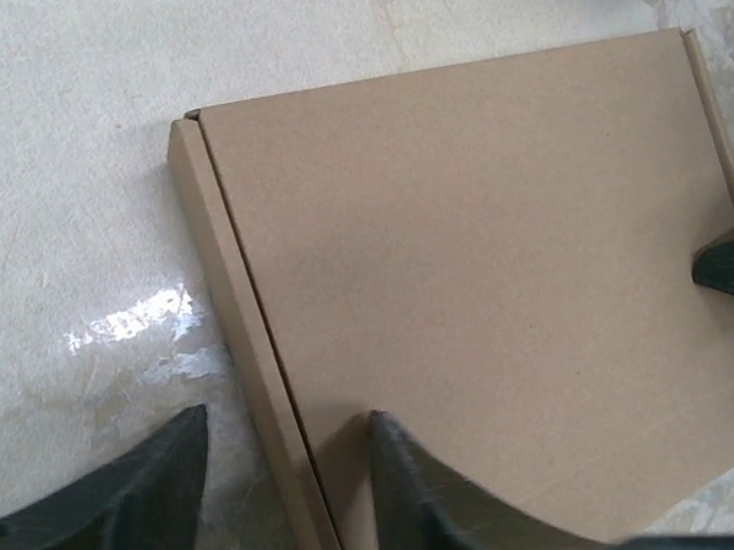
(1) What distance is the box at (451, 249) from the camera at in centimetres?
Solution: 16.4 cm
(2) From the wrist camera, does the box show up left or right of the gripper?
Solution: Right
